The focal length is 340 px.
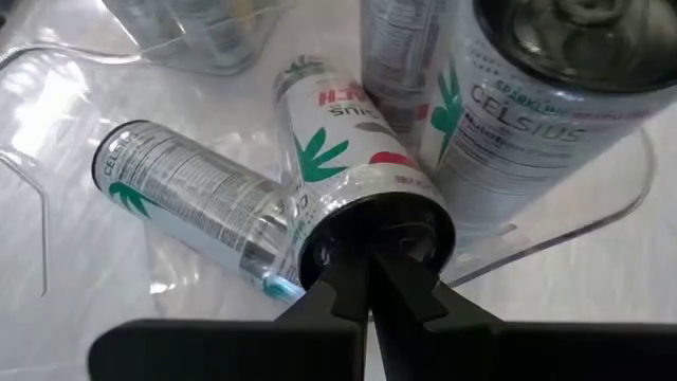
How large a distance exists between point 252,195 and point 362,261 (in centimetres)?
10.8

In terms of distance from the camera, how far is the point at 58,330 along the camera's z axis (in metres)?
0.21

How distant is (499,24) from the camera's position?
7.5 centimetres

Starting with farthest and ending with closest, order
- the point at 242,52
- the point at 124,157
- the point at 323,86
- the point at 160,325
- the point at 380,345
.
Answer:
the point at 242,52
the point at 124,157
the point at 323,86
the point at 380,345
the point at 160,325

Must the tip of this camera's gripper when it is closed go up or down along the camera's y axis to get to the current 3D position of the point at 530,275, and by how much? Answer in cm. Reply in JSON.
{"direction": "down", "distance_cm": 3.1}

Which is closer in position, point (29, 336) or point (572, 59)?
point (572, 59)

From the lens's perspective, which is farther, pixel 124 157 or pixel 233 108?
pixel 233 108

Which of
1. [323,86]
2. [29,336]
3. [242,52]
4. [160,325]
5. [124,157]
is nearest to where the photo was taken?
[160,325]

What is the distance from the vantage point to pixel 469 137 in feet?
0.33

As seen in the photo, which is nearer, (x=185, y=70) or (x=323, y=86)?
(x=323, y=86)

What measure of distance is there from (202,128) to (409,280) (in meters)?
0.23

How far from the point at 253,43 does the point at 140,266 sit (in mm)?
190

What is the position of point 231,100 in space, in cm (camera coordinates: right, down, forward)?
(-8.6, -7.4, 26.9)

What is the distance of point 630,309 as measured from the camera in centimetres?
19.6

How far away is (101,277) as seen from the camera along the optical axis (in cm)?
22.3

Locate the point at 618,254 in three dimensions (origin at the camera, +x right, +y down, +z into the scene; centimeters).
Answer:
(17.0, 3.7, 20.7)

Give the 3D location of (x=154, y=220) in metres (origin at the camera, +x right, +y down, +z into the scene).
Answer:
(-0.102, 0.015, 0.187)

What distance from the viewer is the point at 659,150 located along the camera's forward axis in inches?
9.04

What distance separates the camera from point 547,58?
0.233ft

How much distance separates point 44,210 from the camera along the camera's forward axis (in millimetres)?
243

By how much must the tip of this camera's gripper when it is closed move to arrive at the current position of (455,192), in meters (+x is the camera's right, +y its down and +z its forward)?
(0.031, -0.020, 0.013)

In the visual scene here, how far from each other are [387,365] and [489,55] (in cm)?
7.7

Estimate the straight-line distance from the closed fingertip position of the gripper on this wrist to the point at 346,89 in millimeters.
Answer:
81

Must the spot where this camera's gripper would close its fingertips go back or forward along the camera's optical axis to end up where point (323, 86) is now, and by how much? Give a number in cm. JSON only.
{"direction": "forward", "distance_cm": 4.8}

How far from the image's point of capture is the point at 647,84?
2.64 inches

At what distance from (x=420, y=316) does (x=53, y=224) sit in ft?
0.92

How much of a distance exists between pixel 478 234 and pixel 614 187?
5.59 inches
